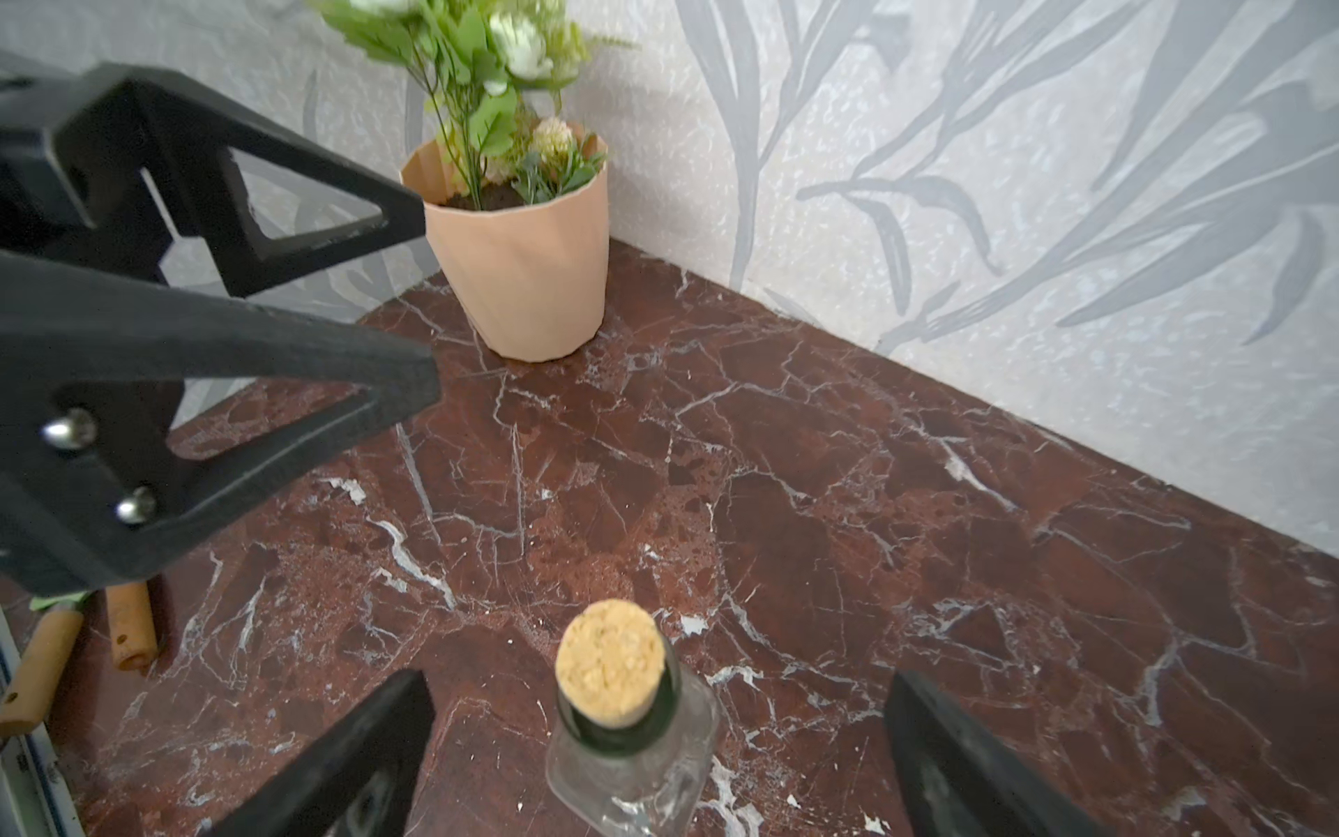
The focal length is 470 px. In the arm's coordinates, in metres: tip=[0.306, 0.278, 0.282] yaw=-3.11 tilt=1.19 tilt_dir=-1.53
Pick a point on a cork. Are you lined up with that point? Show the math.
Cork: at (611, 652)
Where the gripper would land, going straight down: (656, 690)
Offset right in the picture: about -0.010 m
Offset up in the picture: about 0.006 m
Picture right, in the arm's axes = (cos(yaw), sin(yaw)) = (cos(-3.11), sin(-3.11)) = (-1.000, -0.032)
Picture up, in the arm's axes = (-sin(yaw), cos(yaw)) = (0.032, -1.000)
Move = offset right * picture right + offset up * picture up = -0.010 * (-1.000, -0.032) + 0.006 * (0.032, -1.000) = (0.010, -0.006) m
Goal = tip + move = (0.306, 0.278) + (0.010, -0.006) = (0.316, 0.272) m
Distance to move = sqrt(0.010^2 + (-0.006)^2) = 0.012 m
Lined up (within 0.02 m)? 0.012 < 0.02, so yes
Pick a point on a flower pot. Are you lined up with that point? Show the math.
Flower pot: at (523, 259)
Where the gripper would land, going straight down: (656, 690)
Offset right in the picture: about -0.128 m
Offset up in the picture: about 0.364 m
Picture right, in the arm's axes = (cos(yaw), sin(yaw)) = (cos(-3.11), sin(-3.11)) = (-1.000, -0.032)
Picture up, in the arm's axes = (-sin(yaw), cos(yaw)) = (0.032, -1.000)
Move = offset right * picture right + offset up * picture up = -0.128 * (-1.000, -0.032) + 0.364 * (0.032, -1.000) = (0.140, -0.360) m
Goal = tip + move = (0.306, 0.278) + (0.140, -0.360) = (0.446, -0.082) m
Distance to move = sqrt(0.140^2 + (-0.360)^2) = 0.386 m
Lined up (within 0.02 m)? 0.386 >= 0.02, so no
